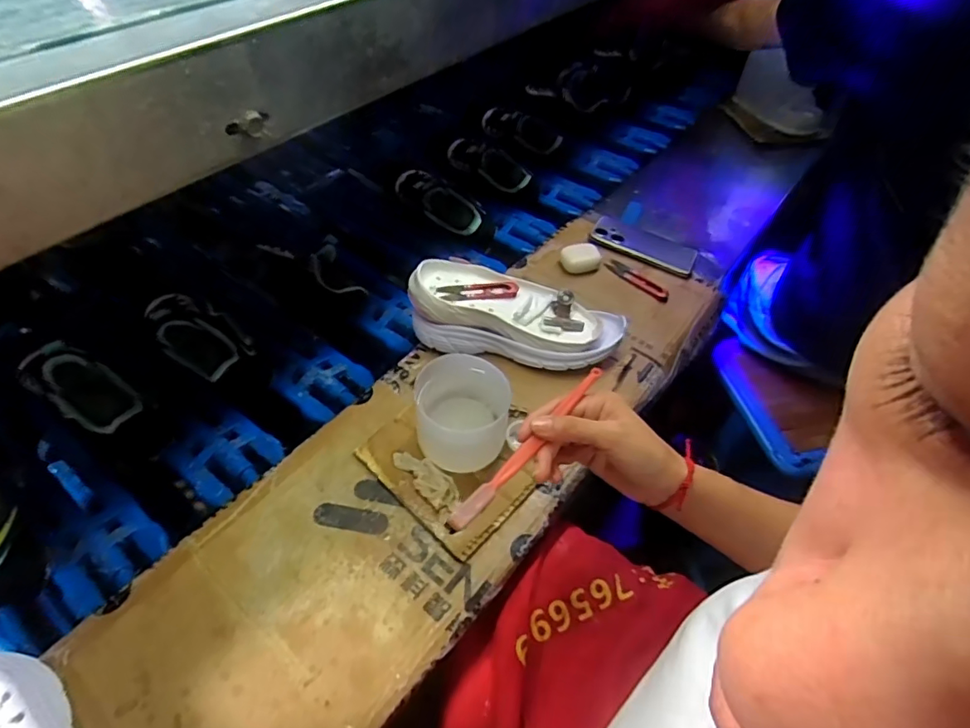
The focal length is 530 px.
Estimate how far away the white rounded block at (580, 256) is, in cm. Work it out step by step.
Opposite edges: (559, 258), (602, 258)
True size ≈ 6.3 cm
Size in pixels = 602 - 559 = 43 px
Distance from the camera = focal length · true size / size in pixels = 530 · 6.3 / 43 = 77.7 cm
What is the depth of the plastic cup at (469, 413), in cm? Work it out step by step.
Opposite edges: (462, 354), (462, 473)
True size ≈ 12.3 cm
Size in pixels = 473 - 354 = 119 px
Distance from the camera = focal length · true size / size in pixels = 530 · 12.3 / 119 = 54.8 cm
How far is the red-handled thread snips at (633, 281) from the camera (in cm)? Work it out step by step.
Opposite edges: (607, 262), (668, 299)
True size ≈ 10.4 cm
Size in pixels = √((668 - 607)² + (299 - 262)²) = 71 px
Distance from the camera = focal length · true size / size in pixels = 530 · 10.4 / 71 = 77.6 cm
